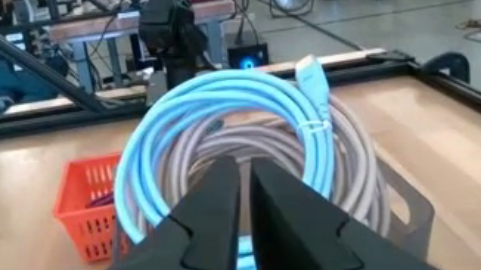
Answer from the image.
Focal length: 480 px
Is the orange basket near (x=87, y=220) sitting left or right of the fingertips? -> Left.
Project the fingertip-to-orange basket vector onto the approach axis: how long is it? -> 23.7 centimetres.
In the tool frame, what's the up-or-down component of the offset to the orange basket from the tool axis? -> Down: 17.9 centimetres.
